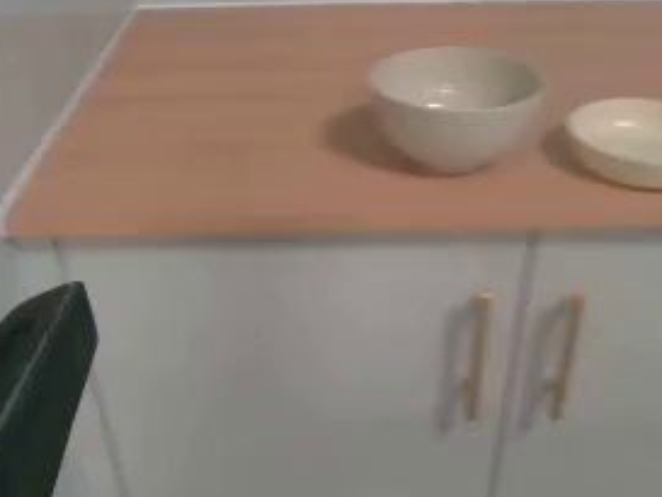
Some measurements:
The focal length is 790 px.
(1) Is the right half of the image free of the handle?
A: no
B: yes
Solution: A
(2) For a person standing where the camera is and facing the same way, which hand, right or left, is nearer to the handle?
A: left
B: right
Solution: B
